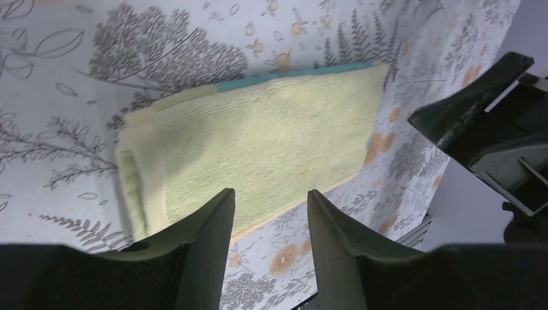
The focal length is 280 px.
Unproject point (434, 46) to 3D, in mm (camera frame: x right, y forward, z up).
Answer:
(207, 358, 145)

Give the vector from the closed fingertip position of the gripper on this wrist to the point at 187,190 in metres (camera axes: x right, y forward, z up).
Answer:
(-0.053, 0.026, -0.001)

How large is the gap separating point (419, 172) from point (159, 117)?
503 millimetres

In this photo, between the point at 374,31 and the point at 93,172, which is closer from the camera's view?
the point at 93,172

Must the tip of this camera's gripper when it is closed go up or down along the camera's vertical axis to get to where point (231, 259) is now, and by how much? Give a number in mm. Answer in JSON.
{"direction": "down", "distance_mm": 76}

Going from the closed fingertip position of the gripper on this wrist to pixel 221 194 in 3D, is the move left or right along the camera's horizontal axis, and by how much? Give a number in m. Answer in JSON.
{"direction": "left", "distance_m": 0.023}

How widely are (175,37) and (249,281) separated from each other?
247 millimetres

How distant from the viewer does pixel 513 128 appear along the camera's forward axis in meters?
0.233

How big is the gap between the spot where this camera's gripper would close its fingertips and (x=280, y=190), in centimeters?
9.0

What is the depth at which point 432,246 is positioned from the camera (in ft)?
2.436

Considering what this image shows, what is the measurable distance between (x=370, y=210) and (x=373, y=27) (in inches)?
11.01

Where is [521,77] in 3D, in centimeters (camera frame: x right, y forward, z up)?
(21.7, 24.3, 7.0)

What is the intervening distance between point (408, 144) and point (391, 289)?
43.2cm

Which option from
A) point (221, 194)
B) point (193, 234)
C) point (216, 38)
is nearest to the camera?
point (193, 234)

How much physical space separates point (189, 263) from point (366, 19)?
256mm

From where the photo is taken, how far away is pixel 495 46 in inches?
20.79

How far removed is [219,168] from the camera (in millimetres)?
184

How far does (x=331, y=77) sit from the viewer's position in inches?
8.42

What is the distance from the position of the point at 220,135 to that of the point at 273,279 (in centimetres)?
22.1

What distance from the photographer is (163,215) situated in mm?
171

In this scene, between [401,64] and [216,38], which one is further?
[401,64]

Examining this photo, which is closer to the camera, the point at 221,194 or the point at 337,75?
the point at 221,194

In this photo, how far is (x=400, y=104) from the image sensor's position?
0.359 meters

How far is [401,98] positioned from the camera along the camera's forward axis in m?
0.356

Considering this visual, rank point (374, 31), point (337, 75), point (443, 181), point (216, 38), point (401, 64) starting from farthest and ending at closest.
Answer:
point (443, 181) > point (401, 64) > point (374, 31) > point (337, 75) > point (216, 38)

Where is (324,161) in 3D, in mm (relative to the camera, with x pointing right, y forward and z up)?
(46, 262, -3)

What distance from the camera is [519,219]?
0.283 metres
